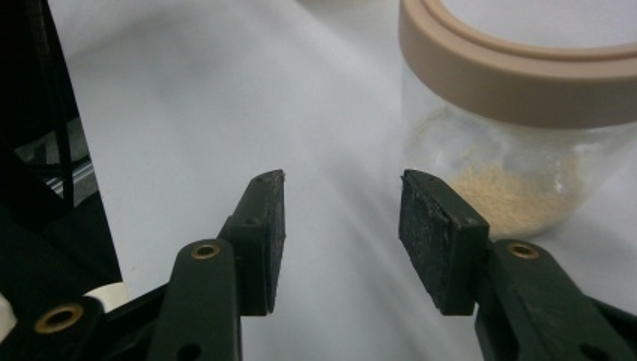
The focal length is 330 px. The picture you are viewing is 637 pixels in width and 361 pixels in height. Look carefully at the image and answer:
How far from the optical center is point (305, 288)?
14.8 centimetres

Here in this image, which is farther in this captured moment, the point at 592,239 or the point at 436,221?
the point at 592,239

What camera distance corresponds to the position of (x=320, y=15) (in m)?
0.250

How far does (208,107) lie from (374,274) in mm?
159

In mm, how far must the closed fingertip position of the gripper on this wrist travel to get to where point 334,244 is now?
49

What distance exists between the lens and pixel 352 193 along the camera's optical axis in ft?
0.547

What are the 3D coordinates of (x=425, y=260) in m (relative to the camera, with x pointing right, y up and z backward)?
(0.029, -0.021, -0.086)

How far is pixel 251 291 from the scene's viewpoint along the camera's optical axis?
7.5 cm

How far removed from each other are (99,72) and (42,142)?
4.239ft

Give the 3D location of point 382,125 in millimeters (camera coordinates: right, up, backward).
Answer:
(36, 31, -184)

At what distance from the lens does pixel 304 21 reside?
25.0 centimetres

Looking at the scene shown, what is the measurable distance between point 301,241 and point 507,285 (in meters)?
0.108

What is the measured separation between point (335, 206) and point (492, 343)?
0.106m

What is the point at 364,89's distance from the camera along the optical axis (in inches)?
7.93

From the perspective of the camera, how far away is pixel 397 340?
12.8 cm

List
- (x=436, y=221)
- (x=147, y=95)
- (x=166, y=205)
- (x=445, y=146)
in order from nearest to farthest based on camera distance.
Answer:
1. (x=436, y=221)
2. (x=445, y=146)
3. (x=166, y=205)
4. (x=147, y=95)

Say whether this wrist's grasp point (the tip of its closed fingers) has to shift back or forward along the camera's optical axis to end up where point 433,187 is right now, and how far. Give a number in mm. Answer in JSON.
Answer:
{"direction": "back", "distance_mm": 23}

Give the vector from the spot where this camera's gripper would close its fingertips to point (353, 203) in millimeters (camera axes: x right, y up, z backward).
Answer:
(9, -5, -51)

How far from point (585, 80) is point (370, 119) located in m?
0.127

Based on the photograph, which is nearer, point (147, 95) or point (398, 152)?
point (398, 152)

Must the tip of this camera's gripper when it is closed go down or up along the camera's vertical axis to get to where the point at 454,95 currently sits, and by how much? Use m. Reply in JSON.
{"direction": "up", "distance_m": 0.028}

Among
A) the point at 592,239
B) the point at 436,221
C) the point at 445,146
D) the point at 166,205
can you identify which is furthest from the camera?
the point at 166,205

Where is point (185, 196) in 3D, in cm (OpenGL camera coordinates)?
(-7.7, -0.9, -19.0)

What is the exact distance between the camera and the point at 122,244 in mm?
183

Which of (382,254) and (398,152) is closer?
(382,254)

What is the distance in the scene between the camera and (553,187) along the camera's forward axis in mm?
143

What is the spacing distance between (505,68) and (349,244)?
10.2 centimetres
